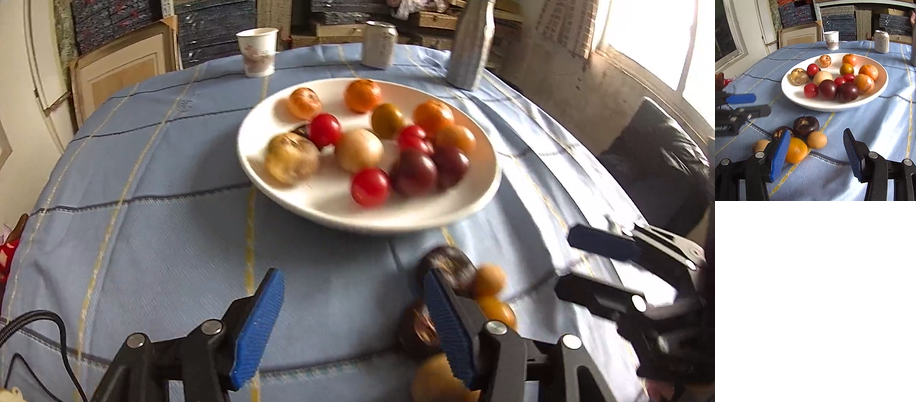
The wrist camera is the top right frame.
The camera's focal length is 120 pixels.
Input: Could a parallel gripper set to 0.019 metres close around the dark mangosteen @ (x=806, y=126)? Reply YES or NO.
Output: NO
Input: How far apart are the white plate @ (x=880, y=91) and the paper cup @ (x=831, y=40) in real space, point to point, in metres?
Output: 0.396
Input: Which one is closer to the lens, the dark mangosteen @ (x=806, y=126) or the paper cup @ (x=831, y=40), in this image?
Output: dark mangosteen
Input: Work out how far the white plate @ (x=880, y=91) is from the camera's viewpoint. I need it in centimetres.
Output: 20.3
